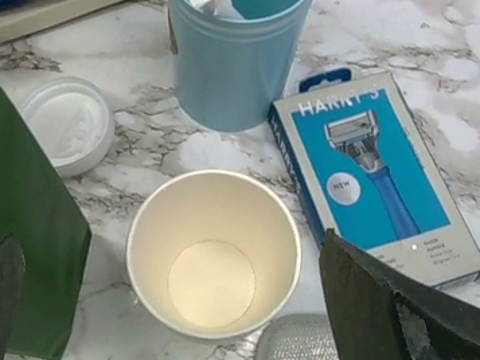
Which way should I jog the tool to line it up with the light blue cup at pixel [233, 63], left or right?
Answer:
It's right for the light blue cup at pixel [233, 63].
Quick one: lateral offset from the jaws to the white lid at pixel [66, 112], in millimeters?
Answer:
I'd say 104mm left.
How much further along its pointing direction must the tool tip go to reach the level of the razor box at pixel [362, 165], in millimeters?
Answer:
Roughly 216mm ahead of the tips.
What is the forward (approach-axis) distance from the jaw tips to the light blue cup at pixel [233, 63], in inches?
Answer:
Roughly 9.3in ahead of the tips.
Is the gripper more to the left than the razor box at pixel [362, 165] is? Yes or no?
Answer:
yes
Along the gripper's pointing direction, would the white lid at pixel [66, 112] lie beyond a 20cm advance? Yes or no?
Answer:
yes
